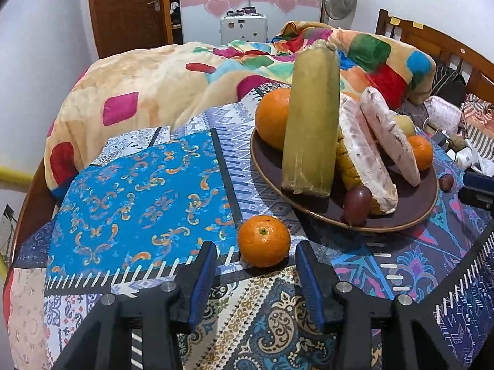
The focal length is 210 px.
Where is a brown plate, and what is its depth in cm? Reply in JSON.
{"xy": [412, 212], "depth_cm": 13.7}
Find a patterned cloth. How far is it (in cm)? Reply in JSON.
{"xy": [136, 198], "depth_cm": 17.5}
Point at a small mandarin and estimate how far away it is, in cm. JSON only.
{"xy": [264, 241], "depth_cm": 12.1}
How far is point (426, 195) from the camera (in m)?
0.147
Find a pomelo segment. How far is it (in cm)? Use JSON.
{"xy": [367, 157], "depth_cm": 13.7}
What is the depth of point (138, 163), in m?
0.201
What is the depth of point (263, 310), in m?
0.114
